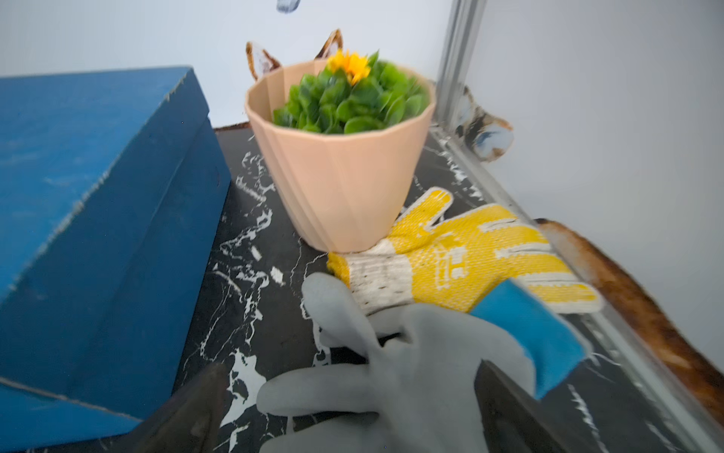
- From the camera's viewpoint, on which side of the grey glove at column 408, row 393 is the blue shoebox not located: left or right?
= right
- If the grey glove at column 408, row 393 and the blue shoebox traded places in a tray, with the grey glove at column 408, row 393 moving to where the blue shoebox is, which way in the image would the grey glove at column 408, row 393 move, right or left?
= left
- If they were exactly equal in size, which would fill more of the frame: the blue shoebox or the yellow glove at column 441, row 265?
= the blue shoebox
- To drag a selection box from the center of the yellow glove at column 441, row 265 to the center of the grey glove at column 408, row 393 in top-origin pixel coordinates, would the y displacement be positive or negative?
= positive
